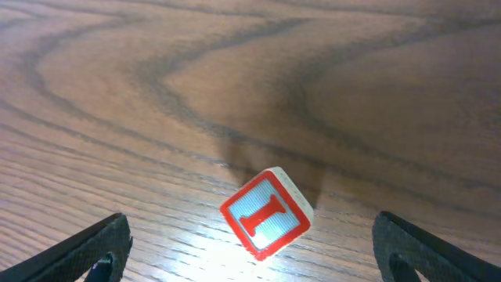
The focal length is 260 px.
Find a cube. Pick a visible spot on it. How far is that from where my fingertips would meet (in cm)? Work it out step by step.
Where the fingertips would meet: pixel (247, 233), depth ≈ 9.5 cm
Cube: pixel (267, 211), depth ≈ 10.5 cm
Ahead = object depth - fingertip depth = 10.5 - 9.5 = 1.0 cm
Right of the fingertips ≈ 0.8 cm
Down from the fingertips ≈ -0.5 cm
Total distance = √(ahead² + right² + down²) = √(1.0² + 0.8² + (-0.5)²) = 1.4 cm
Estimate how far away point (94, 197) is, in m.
0.168
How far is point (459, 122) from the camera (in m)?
0.115
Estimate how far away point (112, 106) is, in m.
0.169
